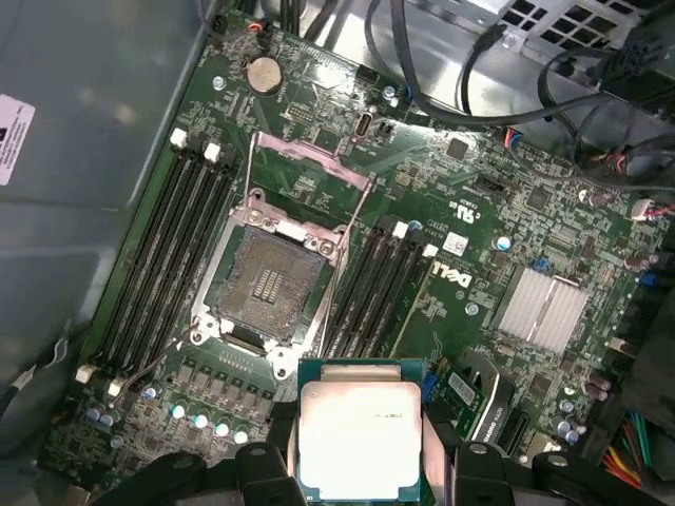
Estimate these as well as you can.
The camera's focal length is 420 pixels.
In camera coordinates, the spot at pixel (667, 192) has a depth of 0.259 m.
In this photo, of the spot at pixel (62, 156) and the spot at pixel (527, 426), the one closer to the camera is the spot at pixel (62, 156).
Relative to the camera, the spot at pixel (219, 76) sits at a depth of 0.251 m.
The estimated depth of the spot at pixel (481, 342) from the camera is 0.265 m.
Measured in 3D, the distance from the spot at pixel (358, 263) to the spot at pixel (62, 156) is 0.160 m.
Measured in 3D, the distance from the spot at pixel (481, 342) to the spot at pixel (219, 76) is 0.231 m.
